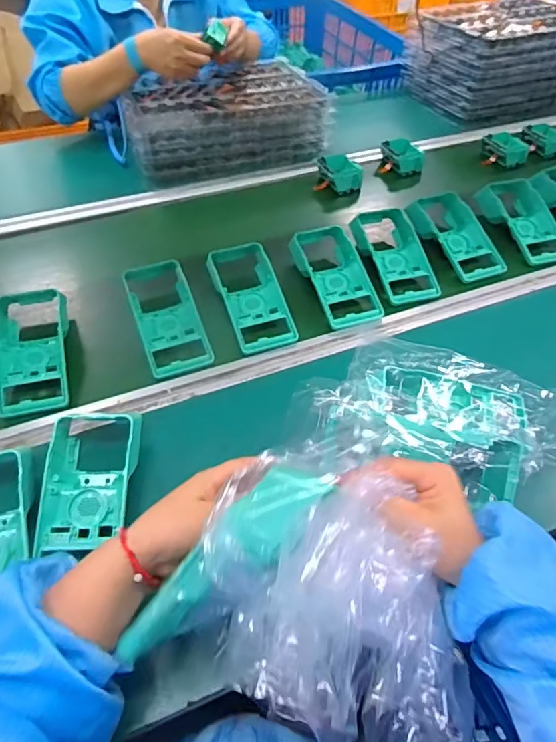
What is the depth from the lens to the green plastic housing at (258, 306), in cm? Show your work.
Edges: (231, 247), (272, 349)
Actual span across the line of sight ≈ 15.4 cm
Apparent span = sqrt((272 - 231)^2 + (349 - 247)^2) = 110 px
Focal length ≈ 490 px
Depth = focal length * actual span / apparent span = 490 * 15.4 / 110 = 68.6 cm
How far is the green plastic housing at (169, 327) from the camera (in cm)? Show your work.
Edges: (149, 265), (185, 374)
Actual span across the line of sight ≈ 15.5 cm
Apparent span = sqrt((185 - 149)^2 + (374 - 265)^2) = 115 px
Depth = focal length * actual span / apparent span = 490 * 15.5 / 115 = 66.0 cm
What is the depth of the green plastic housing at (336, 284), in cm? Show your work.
Edges: (312, 230), (359, 325)
Actual span across the line of sight ≈ 15.4 cm
Apparent span = sqrt((359 - 312)^2 + (325 - 230)^2) = 106 px
Depth = focal length * actual span / apparent span = 490 * 15.4 / 106 = 71.2 cm
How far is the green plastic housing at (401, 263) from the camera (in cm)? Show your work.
Edges: (372, 211), (418, 304)
Actual span across the line of sight ≈ 15.8 cm
Apparent span = sqrt((418 - 372)^2 + (304 - 211)^2) = 104 px
Depth = focal length * actual span / apparent span = 490 * 15.8 / 104 = 74.4 cm
